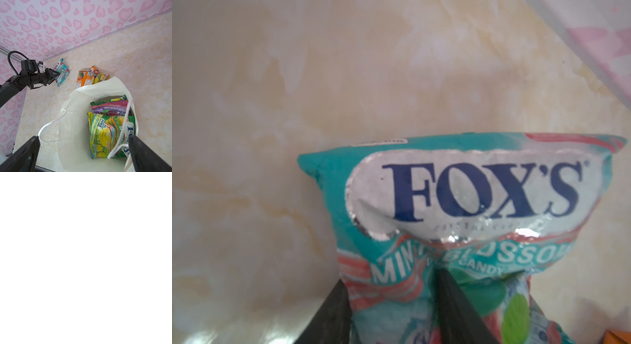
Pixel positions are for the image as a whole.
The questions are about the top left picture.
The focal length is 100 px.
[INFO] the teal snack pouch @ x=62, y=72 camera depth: 26.2 inches
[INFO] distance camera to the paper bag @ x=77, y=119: 12.8 inches
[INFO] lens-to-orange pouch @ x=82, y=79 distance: 21.0 inches
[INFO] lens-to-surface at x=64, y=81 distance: 25.7 inches
